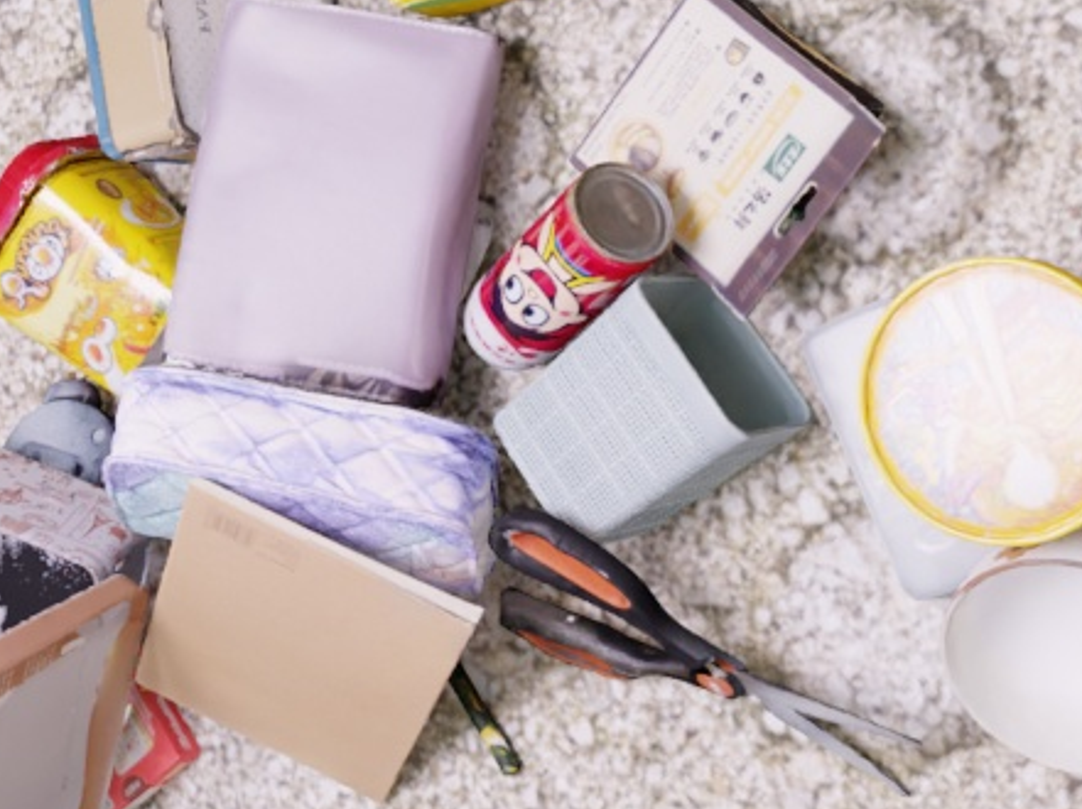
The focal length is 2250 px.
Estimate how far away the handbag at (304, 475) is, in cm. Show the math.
Edges: (112, 437), (492, 515)
Real size parallel to the image plane ≈ 19.3 cm
Apparent size = √((492 - 112)² + (515 - 437)²) = 388 px
Distance = focal length · real size / apparent size = 2250 · 19.3 / 388 = 111.9 cm
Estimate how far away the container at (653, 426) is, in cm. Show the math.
Edges: (526, 486), (757, 331)
Real size parallel to the image plane ≈ 13.3 cm
Apparent size = √((757 - 526)² + (486 - 331)²) = 278 px
Distance = focal length · real size / apparent size = 2250 · 13.3 / 278 = 107.6 cm
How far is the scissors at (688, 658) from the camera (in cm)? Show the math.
Edges: (488, 534), (908, 792)
Real size parallel to the image plane ≈ 23.1 cm
Apparent size = √((908 - 488)² + (792 - 534)²) = 493 px
Distance = focal length · real size / apparent size = 2250 · 23.1 / 493 = 105.4 cm
